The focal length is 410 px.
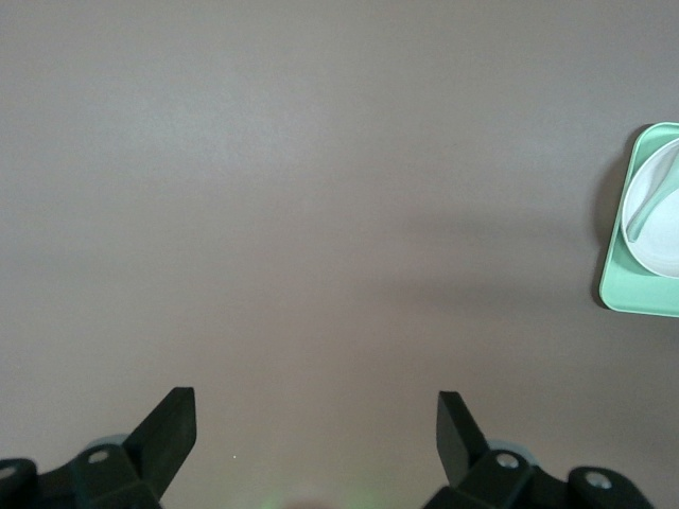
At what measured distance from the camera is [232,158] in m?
0.573

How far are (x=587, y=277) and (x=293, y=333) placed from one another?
439mm

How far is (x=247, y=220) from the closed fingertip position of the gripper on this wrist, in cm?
46.0

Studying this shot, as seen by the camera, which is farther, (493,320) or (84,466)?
(493,320)

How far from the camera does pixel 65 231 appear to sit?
600mm

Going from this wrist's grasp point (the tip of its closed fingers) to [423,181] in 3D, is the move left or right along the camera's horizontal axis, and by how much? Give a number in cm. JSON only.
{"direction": "right", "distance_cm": 12.3}

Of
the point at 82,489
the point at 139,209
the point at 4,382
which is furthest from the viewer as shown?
the point at 4,382

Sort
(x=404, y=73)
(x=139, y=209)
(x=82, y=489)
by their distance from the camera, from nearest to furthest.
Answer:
(x=82, y=489) → (x=404, y=73) → (x=139, y=209)

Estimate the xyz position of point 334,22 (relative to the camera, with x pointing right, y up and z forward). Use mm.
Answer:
(-11, 309, 534)

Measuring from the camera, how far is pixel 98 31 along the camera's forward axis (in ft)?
1.782

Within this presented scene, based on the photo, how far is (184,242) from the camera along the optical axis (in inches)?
23.59

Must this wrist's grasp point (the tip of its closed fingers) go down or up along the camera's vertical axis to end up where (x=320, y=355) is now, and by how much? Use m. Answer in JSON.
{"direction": "down", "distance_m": 0.086}

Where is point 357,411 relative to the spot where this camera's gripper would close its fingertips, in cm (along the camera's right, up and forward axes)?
(3.3, -17.9, 48.2)

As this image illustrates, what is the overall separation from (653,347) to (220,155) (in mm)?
696

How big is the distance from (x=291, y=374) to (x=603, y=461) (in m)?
0.517

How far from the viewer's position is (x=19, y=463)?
4.13 inches

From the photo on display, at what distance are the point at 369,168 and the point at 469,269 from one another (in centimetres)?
20.5

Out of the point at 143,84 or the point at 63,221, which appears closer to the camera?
the point at 143,84

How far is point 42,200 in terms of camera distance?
0.591 metres

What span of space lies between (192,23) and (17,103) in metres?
0.270

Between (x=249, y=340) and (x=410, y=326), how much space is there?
0.800 ft

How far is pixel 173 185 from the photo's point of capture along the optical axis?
58.3 cm

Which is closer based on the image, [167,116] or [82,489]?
[82,489]

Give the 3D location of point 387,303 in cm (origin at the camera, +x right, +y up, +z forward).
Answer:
(6.6, -6.6, 60.9)

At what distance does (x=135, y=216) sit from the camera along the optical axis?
593mm

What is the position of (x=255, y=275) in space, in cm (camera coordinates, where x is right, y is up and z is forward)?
(-12.9, -2.4, 60.6)

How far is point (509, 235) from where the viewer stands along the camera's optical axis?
1.917 ft
